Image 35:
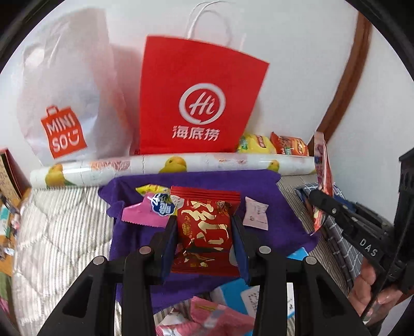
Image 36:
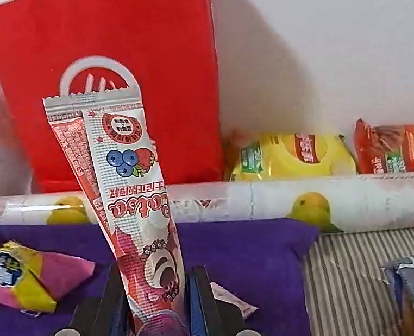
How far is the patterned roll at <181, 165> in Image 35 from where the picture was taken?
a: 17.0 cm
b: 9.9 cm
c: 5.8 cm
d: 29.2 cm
d
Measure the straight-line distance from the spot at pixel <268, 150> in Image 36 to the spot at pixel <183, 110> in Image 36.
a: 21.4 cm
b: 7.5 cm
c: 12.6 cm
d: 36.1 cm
c
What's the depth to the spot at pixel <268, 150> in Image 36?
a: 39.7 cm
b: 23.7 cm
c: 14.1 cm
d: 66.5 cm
a
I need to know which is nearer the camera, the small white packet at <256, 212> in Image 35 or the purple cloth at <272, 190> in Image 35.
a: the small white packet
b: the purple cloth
a
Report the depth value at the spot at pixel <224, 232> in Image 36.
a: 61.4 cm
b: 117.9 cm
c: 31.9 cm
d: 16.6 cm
c
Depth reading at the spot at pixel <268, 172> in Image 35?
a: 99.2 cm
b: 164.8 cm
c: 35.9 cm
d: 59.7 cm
c
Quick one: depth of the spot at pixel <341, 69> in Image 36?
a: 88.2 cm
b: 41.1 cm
b
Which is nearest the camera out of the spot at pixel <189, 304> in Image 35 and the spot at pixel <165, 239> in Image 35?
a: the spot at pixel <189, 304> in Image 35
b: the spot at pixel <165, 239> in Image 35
b
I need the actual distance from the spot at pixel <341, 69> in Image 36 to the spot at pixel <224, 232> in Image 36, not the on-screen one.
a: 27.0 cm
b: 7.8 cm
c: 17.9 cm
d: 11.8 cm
a
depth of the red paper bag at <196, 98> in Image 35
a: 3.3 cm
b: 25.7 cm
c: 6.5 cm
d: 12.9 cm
b
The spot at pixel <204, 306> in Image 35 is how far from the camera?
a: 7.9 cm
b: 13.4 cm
b
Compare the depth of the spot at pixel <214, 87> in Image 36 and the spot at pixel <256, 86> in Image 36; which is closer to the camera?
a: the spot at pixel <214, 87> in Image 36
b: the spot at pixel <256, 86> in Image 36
a
